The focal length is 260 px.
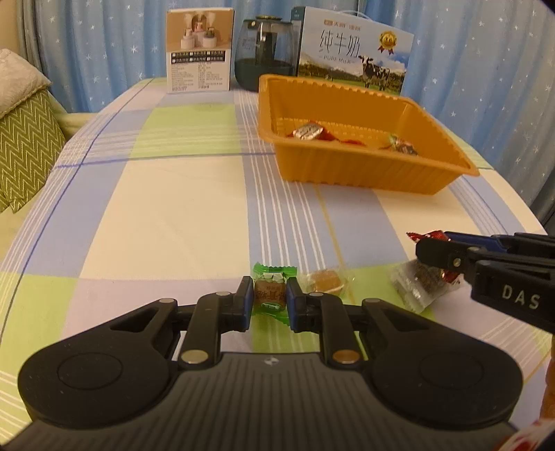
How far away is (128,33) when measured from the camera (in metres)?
0.652

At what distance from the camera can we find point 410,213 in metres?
0.266

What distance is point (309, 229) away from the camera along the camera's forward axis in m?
0.235

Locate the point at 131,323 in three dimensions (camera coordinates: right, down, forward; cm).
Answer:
(-4.8, 3.6, 7.5)

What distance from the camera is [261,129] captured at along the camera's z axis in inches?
8.86

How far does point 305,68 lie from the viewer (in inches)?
18.89

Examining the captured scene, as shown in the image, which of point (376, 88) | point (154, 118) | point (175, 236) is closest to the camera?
point (175, 236)

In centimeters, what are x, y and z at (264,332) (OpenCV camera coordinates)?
(-0.4, 7.6, 16.3)

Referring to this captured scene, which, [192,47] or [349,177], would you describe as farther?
[192,47]

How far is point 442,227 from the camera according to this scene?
0.255m

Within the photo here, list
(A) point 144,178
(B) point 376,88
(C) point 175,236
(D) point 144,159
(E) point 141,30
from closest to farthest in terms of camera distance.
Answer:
(C) point 175,236
(A) point 144,178
(D) point 144,159
(B) point 376,88
(E) point 141,30

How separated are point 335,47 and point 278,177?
0.380 m

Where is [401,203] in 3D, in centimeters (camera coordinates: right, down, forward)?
(15.2, -1.8, 27.6)

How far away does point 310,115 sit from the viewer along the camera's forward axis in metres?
0.386

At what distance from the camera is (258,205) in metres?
0.251

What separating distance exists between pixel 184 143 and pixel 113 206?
13.4cm

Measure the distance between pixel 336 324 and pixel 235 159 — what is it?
0.260m

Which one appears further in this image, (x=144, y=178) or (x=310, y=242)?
(x=144, y=178)

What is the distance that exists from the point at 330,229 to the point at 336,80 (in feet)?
1.396

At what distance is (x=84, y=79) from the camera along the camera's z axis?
0.794 m

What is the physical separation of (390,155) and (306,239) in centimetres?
11.4

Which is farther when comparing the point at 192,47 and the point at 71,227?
the point at 192,47

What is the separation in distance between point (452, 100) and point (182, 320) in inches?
38.79
